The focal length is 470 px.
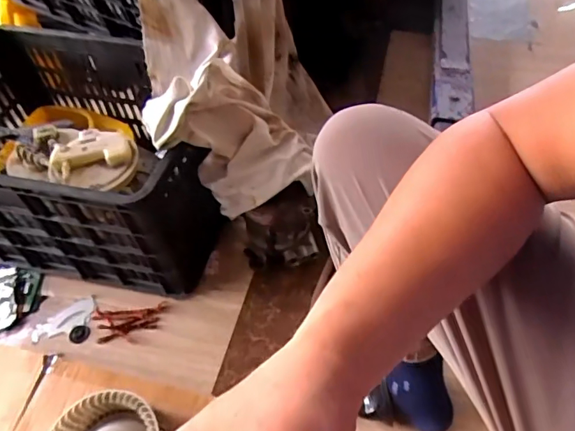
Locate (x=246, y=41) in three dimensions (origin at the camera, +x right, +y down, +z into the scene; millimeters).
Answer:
(-76, -331, 868)

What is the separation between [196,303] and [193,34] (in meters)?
0.464

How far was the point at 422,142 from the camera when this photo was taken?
412mm

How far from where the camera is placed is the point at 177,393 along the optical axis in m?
0.756

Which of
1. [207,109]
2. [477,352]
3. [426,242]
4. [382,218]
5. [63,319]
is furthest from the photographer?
[63,319]

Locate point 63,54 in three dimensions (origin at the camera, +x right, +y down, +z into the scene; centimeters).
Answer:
(-42.7, -31.4, 92.0)

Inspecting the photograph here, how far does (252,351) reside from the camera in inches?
31.46

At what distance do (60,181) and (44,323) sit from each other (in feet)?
0.949

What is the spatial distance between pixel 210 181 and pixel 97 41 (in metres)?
0.344

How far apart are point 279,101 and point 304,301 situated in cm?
45.9

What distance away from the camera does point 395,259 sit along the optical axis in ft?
0.946

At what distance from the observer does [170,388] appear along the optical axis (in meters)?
0.756

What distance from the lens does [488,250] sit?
0.323 meters

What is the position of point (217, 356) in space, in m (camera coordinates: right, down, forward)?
(-0.106, 0.215, 0.807)

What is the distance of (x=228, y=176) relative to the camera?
73.5 cm

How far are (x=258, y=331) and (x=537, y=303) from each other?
51.4 cm

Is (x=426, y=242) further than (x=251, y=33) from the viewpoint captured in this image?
No

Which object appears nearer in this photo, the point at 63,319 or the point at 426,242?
the point at 426,242

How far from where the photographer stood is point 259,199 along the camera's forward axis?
0.724m

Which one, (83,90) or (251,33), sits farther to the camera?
(83,90)

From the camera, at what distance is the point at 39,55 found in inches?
37.07

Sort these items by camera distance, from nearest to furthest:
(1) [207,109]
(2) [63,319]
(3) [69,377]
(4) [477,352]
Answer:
(4) [477,352] < (1) [207,109] < (3) [69,377] < (2) [63,319]

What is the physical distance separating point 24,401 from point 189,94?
503 mm
